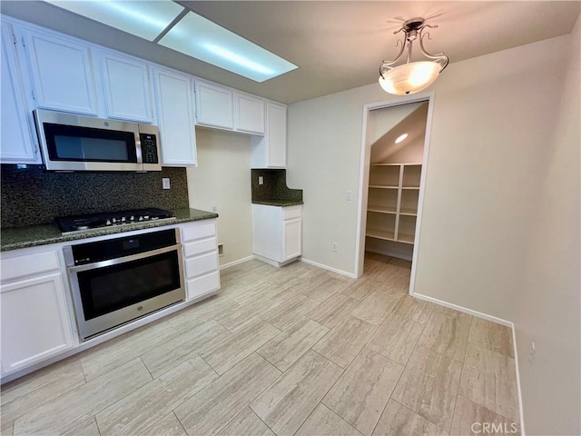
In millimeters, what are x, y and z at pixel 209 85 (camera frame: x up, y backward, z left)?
(1420, -2439, 873)

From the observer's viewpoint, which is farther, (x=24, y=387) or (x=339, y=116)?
(x=339, y=116)

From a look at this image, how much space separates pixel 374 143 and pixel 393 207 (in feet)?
4.19

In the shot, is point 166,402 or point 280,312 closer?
point 166,402

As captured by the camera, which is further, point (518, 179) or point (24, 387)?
point (518, 179)

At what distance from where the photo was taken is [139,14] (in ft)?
5.08

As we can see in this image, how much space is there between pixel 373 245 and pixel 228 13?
3.71m

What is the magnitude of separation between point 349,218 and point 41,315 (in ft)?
9.63

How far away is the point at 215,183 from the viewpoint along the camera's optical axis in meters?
3.11

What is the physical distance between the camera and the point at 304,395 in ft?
4.75

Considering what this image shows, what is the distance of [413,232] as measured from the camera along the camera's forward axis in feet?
11.6

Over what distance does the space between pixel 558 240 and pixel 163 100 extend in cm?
305

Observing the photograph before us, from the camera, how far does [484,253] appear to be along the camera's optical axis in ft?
7.00

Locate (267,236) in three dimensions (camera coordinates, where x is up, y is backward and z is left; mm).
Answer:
(-283, -3453, 352)

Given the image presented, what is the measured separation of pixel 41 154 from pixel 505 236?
3774 millimetres

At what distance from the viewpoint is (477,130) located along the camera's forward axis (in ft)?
6.66

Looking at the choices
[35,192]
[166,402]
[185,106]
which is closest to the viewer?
[166,402]

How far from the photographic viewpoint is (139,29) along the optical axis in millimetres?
1645

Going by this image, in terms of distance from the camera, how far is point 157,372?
5.29 feet

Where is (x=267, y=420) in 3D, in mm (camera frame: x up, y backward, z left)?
(-1160, -1304, 133)

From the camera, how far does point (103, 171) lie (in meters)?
1.97

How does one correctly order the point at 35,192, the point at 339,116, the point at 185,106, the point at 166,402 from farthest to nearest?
the point at 339,116 → the point at 185,106 → the point at 35,192 → the point at 166,402

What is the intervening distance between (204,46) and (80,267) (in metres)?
2.02
